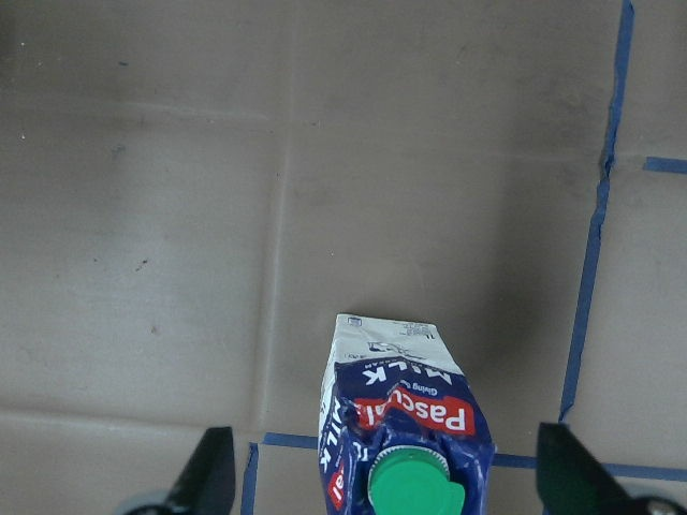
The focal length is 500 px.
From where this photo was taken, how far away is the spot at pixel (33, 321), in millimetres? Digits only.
372
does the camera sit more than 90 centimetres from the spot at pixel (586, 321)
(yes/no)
no
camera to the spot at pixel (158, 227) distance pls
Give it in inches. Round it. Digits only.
14
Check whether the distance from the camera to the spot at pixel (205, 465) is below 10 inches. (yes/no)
yes
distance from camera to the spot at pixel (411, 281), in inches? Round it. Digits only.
15
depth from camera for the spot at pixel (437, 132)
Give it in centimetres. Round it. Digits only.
36
